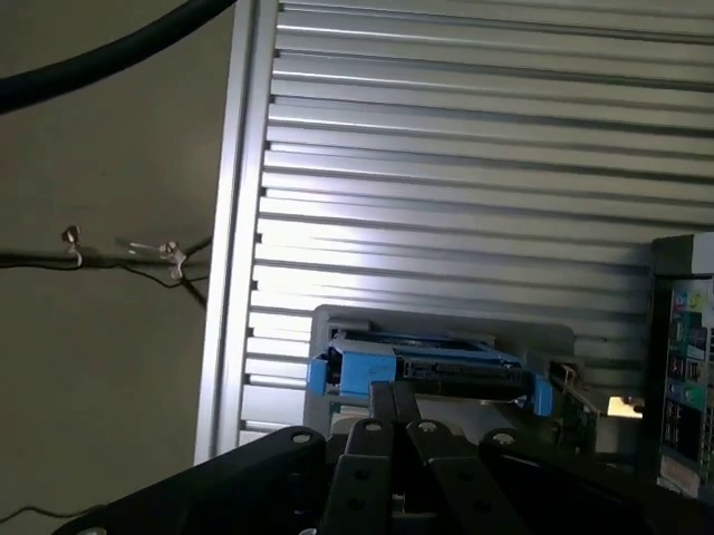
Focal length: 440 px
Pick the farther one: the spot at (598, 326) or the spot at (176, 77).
spot at (176, 77)
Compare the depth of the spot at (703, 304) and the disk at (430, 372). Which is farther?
spot at (703, 304)
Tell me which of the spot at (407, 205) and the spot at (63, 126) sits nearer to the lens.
spot at (407, 205)
